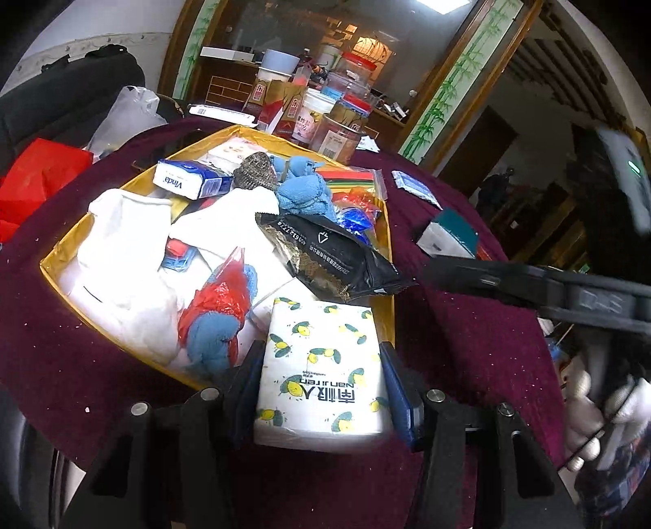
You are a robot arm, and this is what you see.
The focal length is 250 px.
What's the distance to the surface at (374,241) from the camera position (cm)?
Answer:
24.5 cm
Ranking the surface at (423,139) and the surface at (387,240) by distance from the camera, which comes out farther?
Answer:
the surface at (423,139)
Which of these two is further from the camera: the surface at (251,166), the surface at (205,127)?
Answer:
the surface at (205,127)
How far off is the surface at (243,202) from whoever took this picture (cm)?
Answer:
19.9 cm
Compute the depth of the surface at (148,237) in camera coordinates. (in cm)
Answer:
13.2 cm
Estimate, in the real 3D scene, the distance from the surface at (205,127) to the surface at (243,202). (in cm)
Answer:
26.0 cm
